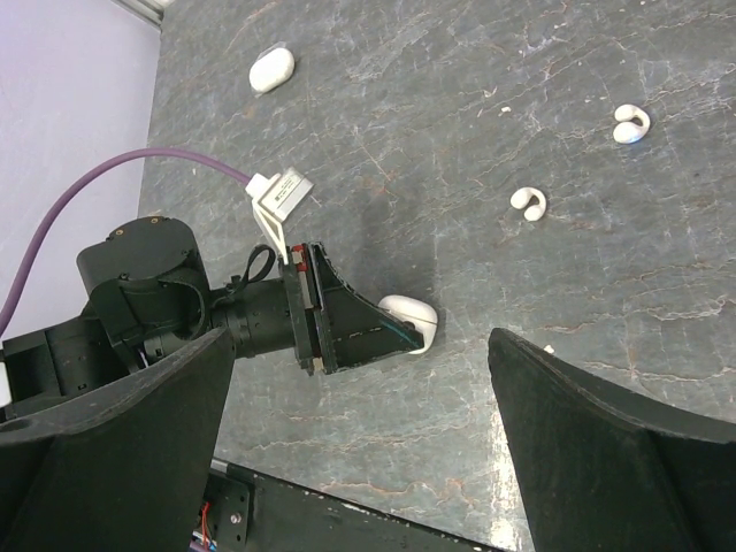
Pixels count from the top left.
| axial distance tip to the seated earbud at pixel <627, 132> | 201mm. |
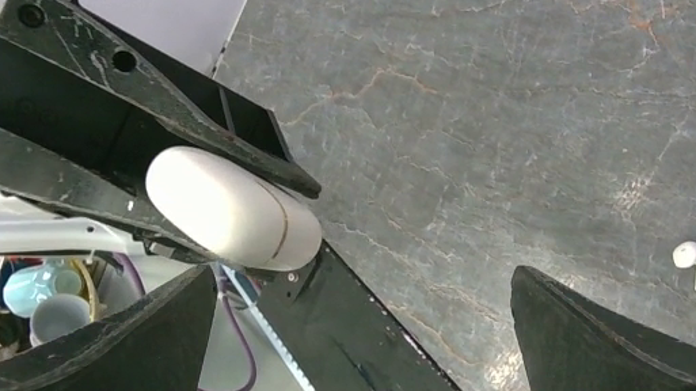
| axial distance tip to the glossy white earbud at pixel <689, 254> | 101mm. |
